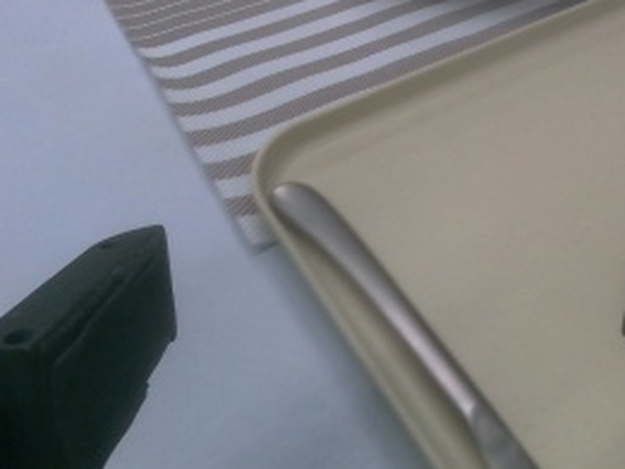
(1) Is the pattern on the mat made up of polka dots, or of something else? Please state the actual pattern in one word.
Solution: Stripes
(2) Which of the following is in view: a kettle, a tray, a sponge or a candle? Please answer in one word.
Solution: Tray
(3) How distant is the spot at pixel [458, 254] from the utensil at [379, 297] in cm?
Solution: 3 centimetres.
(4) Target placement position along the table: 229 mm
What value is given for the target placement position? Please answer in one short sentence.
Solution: The target placement position is given as 229 mm.
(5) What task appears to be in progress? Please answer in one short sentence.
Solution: The gripper appears to be placing or picking up a metal utensil at the tray.
